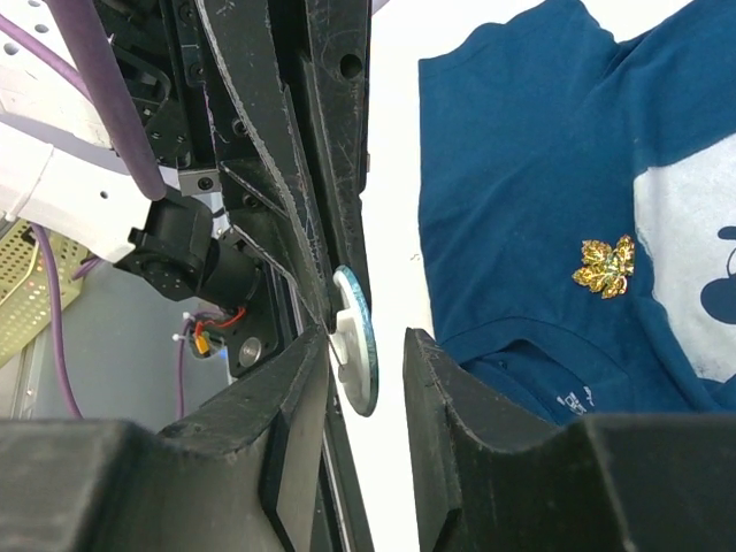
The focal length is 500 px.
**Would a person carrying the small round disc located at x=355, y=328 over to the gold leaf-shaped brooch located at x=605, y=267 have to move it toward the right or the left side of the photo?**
right

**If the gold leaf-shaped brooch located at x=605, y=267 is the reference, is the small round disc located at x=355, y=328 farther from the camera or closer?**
closer

